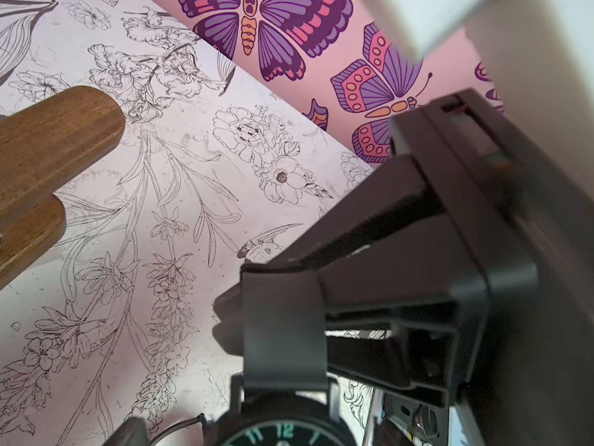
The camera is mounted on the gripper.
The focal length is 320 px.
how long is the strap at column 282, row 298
about 3.0 centimetres
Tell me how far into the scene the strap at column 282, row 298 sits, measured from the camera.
about 8.7 centimetres
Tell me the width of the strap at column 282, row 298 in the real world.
about 2.1 centimetres
